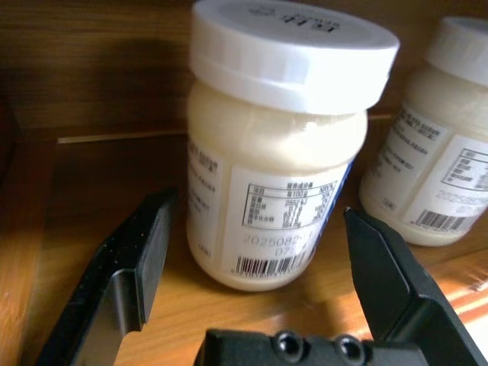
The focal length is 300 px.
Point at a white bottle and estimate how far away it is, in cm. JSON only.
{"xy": [290, 74], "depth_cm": 6.7}
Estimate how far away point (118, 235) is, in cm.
7.8
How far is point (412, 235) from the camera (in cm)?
14.4
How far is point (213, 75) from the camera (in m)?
0.075
